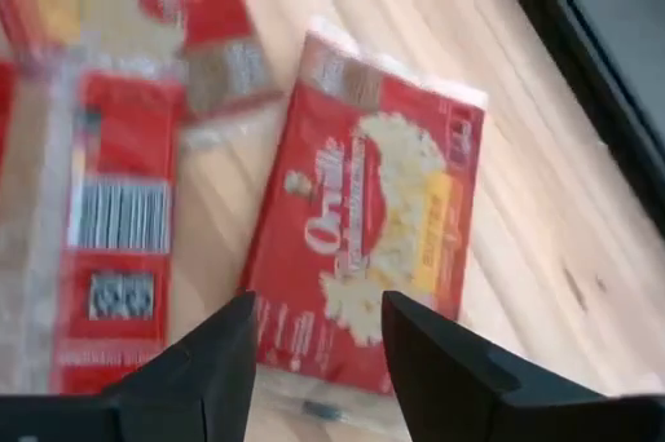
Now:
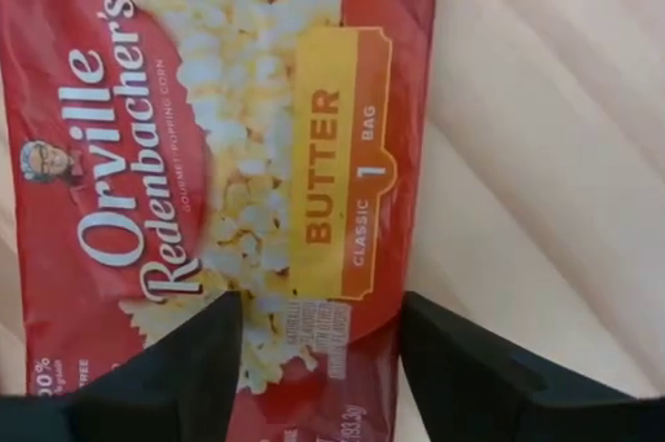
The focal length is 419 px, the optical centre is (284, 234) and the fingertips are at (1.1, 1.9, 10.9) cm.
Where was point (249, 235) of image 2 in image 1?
[396, 253]
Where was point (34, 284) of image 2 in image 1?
[268, 250]
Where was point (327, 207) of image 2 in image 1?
[432, 248]
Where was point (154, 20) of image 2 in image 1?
[373, 145]
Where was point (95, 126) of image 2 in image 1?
[330, 177]
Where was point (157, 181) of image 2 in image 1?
[356, 213]
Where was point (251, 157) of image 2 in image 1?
[405, 215]
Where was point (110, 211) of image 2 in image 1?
[326, 221]
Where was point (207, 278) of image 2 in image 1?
[371, 271]
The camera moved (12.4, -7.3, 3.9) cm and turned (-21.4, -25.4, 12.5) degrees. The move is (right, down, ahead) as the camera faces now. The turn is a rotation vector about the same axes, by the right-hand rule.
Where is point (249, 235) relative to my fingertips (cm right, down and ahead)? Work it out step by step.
Match in image 1: (396, 253)
Lens distortion: small
Corrected for the turn = (396, 253) rotated by (21.4, 25.4, -12.5) degrees = (643, 11)
Disparity in x = 643 - 249 = 394 px
Pixels from centre = 643 - 284 = 359 px
Depth = (focal length · move right - pixels from centre · move ahead) / disparity = (419 · 12.4 - 359 · 3.9) / 394 = (5195.6 - 1400.1) / 394 = 3795.5 / 394 = 9.6 cm
Right of the camera = (x - centre x) · depth / focal length = (249 - 284) · 9.6 / 419 = -0.8 cm
Down from the camera = (y - centre y) · depth / focal length = (235 - 234) · 9.6 / 419 = 0.0 cm
Offset = (right, down, depth) - fingertips = (-0.8, 0.0, 9.6) - (1.1, 1.9, 10.9) = (-1.9, -1.9, -1.3) cm
Is that point where the fingertips would close? no
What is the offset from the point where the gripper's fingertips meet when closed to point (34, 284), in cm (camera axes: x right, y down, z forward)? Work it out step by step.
Match in image 1: (268, 250)
Lens distortion: small
Corrected for the turn = (268, 250) rotated by (21.4, 25.4, -12.5) degrees = (455, 61)
Disparity in x = 455 - 34 = 421 px
Pixels from centre = 455 - 284 = 171 px
Depth = (focal length · move right - pixels from centre · move ahead) / disparity = (419 · 12.4 - 171 · 3.9) / 421 = (5195.6 - 666.9) / 421 = 4528.7 / 421 = 10.8 cm
Right of the camera = (x - centre x) · depth / focal length = (34 - 284) · 10.8 / 419 = -6.4 cm
Down from the camera = (y - centre y) · depth / focal length = (284 - 234) · 10.8 / 419 = 1.3 cm
Offset = (right, down, depth) - fingertips = (-6.4, 1.3, 10.8) - (1.1, 1.9, 10.9) = (-7.5, -0.6, -0.1) cm
Is that point where the fingertips would close? no
